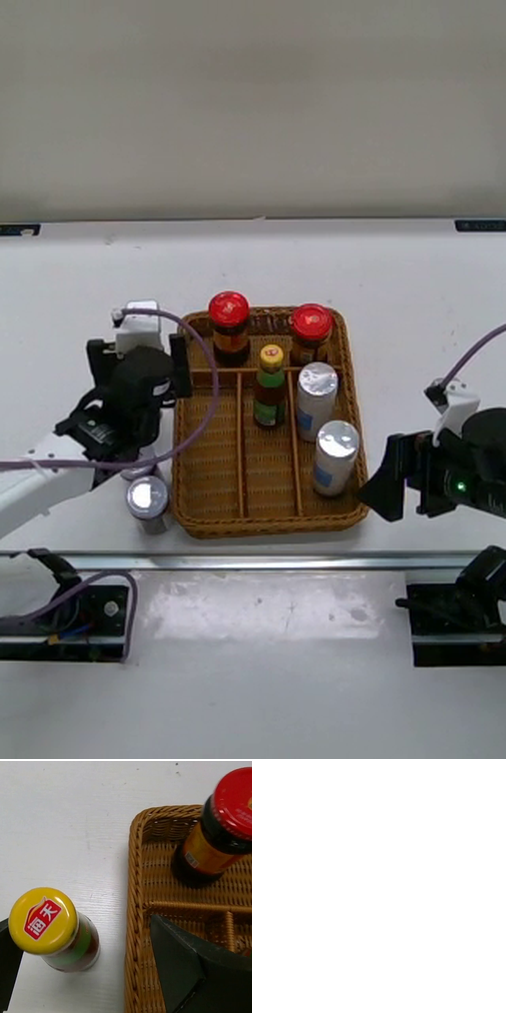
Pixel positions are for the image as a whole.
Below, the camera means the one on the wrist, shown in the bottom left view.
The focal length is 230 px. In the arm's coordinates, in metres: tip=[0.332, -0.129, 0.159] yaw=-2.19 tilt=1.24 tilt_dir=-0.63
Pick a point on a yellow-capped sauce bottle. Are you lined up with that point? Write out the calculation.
Yellow-capped sauce bottle: pixel (44, 920)
Where the gripper would land, going straight down: (87, 920)
Offset right in the image ≈ -0.019 m
Offset up in the image ≈ -0.011 m
Image right, in the arm's axes = (cos(yaw), sin(yaw)) = (cos(-2.19), sin(-2.19)) = (-0.580, -0.814)
Image up, in the arm's axes = (-sin(yaw), cos(yaw)) = (0.814, -0.580)
Move = offset right * image right + offset up * image up = -0.019 * (-0.580, -0.814) + (-0.011) * (0.814, -0.580) = (0.002, 0.022) m
Target = tip + move = (0.332, -0.129) + (0.002, 0.022) = (0.334, -0.107) m
Distance to move = sqrt(0.002^2 + 0.022^2) = 0.022 m
Lined up (within 0.02 m)? 0.022 >= 0.02, so no
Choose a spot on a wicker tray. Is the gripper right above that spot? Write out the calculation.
Wicker tray: pixel (138, 926)
Where the gripper would land, going straight down: (87, 920)
Offset right in the image ≈ 0.049 m
Offset up in the image ≈ 0.014 m, ignoring height (the point only appears below the landing spot because of the viewpoint)
Image right, in the arm's axes = (cos(yaw), sin(yaw)) = (cos(-2.19), sin(-2.19)) = (-0.580, -0.814)
Image up, in the arm's axes = (-sin(yaw), cos(yaw)) = (0.814, -0.580)
Move = offset right * image right + offset up * image up = 0.049 * (-0.580, -0.814) + 0.014 * (0.814, -0.580) = (-0.017, -0.048) m
Target = tip + move = (0.332, -0.129) + (-0.017, -0.048) = (0.315, -0.177) m
Distance to move = sqrt((-0.017)^2 + (-0.048)^2) = 0.051 m
Lined up (within 0.02 m)? 0.051 >= 0.02, so no
